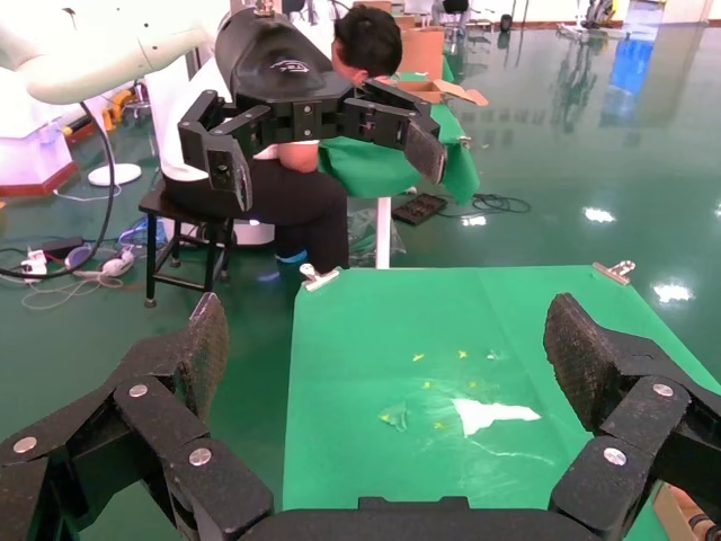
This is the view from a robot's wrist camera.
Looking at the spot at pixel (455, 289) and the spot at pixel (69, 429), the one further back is the spot at pixel (455, 289).
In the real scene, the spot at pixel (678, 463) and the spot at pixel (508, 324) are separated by 0.710 m, point to point.
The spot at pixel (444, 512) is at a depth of 0.069 m.
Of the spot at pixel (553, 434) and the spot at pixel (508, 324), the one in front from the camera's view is the spot at pixel (553, 434).
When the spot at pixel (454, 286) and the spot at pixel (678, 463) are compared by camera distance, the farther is the spot at pixel (454, 286).
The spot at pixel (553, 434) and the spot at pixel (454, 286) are 0.325 m apart.
